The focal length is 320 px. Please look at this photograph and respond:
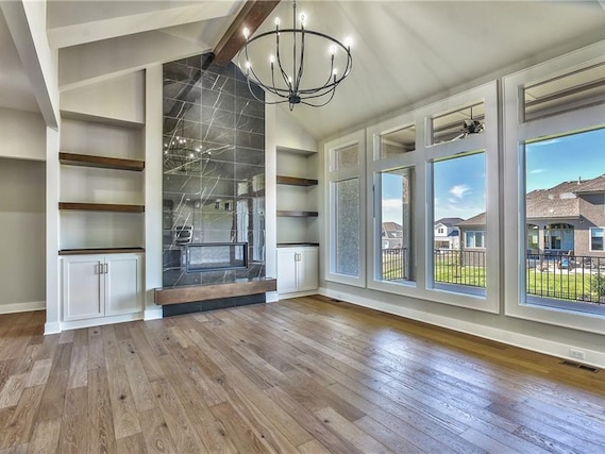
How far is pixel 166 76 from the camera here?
15.6 feet

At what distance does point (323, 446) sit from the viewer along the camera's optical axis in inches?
71.7

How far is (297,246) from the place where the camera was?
6009 millimetres

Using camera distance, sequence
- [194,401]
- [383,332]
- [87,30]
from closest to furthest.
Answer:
[194,401], [87,30], [383,332]

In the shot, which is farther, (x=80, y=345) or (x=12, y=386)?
(x=80, y=345)

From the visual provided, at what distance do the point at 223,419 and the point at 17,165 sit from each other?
5104mm

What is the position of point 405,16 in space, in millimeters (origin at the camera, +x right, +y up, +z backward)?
(1123, 2291, -3503)

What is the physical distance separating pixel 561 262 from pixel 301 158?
4665 mm

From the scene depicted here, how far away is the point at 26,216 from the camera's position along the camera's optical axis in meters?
4.89

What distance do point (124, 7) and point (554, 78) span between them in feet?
13.9

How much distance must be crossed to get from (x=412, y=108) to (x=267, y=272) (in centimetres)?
341

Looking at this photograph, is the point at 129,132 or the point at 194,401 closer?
the point at 194,401

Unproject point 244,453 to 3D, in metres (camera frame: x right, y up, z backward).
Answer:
(-0.32, -1.24, -1.77)

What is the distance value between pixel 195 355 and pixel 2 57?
10.9 feet

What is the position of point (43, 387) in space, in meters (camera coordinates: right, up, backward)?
(-2.03, -1.26, -2.54)

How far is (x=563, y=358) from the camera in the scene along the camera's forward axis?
119 inches

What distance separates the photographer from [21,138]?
14.4 feet

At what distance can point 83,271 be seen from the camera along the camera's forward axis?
13.8ft

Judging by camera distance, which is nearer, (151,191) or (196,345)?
(196,345)

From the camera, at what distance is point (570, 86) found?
3127mm

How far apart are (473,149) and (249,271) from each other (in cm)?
371

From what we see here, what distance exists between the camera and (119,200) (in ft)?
16.0

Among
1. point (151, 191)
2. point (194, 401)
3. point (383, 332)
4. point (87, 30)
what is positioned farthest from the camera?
point (151, 191)
